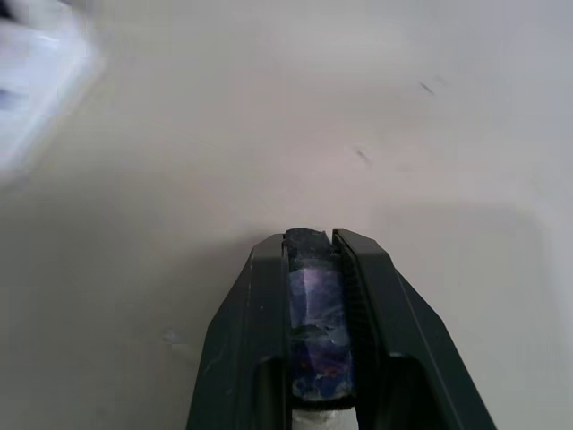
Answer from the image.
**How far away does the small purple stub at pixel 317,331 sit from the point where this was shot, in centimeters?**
6.9 cm.

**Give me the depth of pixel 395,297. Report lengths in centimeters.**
6.6 cm.

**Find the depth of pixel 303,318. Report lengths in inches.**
2.8 in.

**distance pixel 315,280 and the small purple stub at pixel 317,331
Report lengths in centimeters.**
1.2 cm.

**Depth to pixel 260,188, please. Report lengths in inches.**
5.2 in.

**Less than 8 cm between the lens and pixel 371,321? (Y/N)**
Y.

